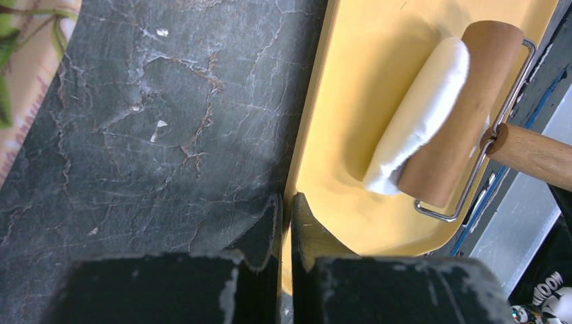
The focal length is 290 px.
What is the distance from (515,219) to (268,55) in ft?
1.612

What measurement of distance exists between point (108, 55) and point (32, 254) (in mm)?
72

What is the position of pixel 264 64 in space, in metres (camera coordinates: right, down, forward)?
(-0.011, -0.041, 0.122)

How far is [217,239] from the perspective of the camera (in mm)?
141

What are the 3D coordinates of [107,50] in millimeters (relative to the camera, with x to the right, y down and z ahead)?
(-57, -35, 90)

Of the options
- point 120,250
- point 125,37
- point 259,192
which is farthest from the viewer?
point 259,192

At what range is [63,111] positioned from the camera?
89 millimetres

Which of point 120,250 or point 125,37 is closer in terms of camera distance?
point 125,37

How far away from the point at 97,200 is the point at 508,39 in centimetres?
20.9

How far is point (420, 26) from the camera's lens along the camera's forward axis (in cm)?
16.5

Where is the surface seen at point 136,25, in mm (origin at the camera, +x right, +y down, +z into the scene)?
(-49, -44, 92)

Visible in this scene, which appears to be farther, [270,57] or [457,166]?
[457,166]

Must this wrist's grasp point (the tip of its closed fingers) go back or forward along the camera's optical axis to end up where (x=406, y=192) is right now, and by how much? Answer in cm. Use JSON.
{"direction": "forward", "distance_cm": 2.5}

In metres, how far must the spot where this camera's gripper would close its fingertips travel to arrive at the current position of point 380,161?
0.060

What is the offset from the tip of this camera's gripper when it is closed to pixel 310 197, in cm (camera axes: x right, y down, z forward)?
(1.3, 0.1, 1.5)

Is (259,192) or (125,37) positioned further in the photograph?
(259,192)

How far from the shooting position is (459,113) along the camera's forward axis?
6.38 inches

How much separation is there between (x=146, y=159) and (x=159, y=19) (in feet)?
0.161

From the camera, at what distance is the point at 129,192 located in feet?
0.358

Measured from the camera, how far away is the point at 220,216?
13.7 centimetres

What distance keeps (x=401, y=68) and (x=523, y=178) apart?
13.41 inches

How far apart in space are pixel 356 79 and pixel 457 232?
26.3 centimetres

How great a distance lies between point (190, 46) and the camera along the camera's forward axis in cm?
10.3

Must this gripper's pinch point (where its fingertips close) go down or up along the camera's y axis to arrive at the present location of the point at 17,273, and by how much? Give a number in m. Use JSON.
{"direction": "down", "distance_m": 0.019}

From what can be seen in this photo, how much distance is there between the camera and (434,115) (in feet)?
0.505

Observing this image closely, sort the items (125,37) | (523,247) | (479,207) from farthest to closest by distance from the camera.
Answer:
(523,247), (479,207), (125,37)

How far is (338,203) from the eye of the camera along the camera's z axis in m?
0.180
